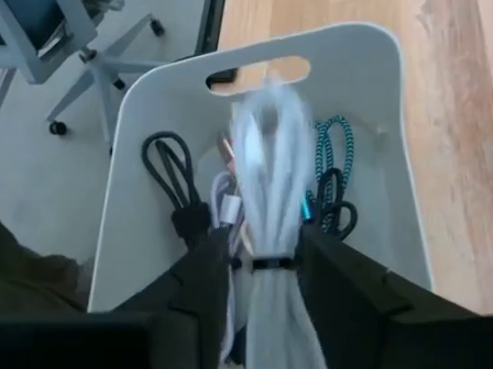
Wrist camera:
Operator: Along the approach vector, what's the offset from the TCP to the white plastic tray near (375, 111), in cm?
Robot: 9 cm
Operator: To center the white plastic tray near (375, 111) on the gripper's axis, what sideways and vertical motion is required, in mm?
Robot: 65 mm to the right, 25 mm up
